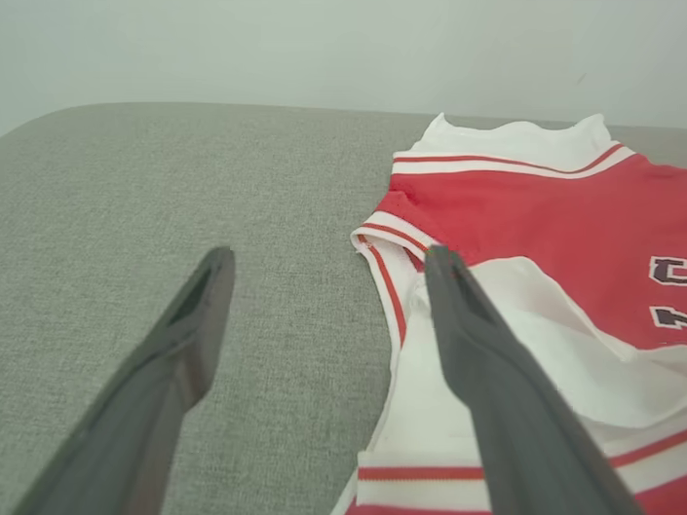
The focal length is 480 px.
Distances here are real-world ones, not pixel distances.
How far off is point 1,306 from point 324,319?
162 mm

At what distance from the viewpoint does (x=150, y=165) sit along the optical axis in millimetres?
335

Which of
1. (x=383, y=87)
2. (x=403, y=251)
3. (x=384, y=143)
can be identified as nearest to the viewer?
(x=403, y=251)

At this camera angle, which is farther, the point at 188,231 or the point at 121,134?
the point at 121,134

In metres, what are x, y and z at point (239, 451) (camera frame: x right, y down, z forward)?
(-0.039, 0.073, 0.177)

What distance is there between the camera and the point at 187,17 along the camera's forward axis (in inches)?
22.27

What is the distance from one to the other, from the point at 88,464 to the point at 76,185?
0.30 m

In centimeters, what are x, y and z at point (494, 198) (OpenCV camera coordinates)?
(9.4, -3.7, 29.6)

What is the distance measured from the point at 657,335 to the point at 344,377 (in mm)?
146

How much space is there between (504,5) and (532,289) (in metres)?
0.46

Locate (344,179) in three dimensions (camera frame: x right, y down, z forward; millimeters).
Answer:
(1, -52, 318)

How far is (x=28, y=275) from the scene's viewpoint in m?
0.24

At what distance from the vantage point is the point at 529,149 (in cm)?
34.5

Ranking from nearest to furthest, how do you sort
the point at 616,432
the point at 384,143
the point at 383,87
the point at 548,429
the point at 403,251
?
the point at 548,429 → the point at 616,432 → the point at 403,251 → the point at 384,143 → the point at 383,87

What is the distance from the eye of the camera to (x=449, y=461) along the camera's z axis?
0.16 metres

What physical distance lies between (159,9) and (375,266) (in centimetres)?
50.5

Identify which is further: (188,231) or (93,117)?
(93,117)

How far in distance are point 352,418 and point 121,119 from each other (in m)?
0.36

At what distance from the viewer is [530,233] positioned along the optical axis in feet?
0.90

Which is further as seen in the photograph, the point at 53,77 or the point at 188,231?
the point at 53,77

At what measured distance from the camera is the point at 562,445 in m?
0.07

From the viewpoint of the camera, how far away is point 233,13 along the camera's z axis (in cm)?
56.1

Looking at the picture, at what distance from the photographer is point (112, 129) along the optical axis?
1.299 feet
